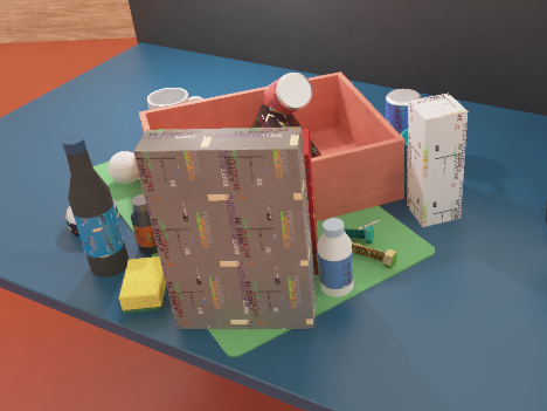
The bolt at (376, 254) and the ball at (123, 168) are 0.51 m apart.
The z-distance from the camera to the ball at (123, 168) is 1.29 m.
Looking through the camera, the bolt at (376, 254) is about 1.06 m away.
